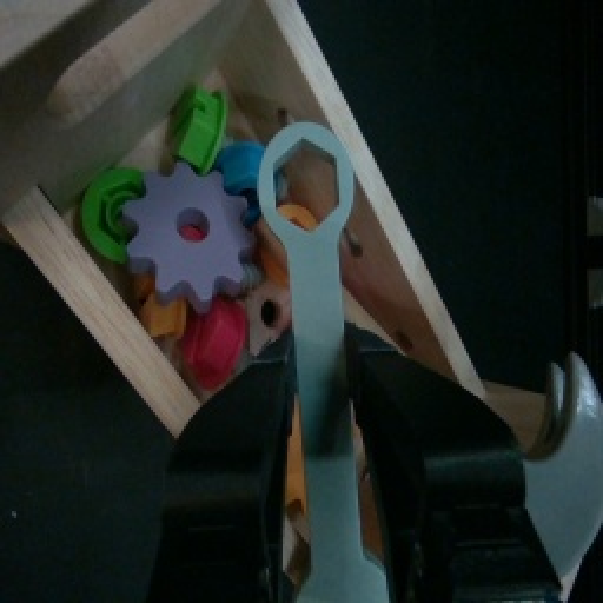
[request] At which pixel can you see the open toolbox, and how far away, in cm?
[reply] 142,60, 11 centimetres
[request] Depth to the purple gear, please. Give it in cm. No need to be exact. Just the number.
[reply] 17
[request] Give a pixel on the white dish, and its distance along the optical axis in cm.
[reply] can't see any white dish
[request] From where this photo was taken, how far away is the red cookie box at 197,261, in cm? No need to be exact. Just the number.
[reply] not in view
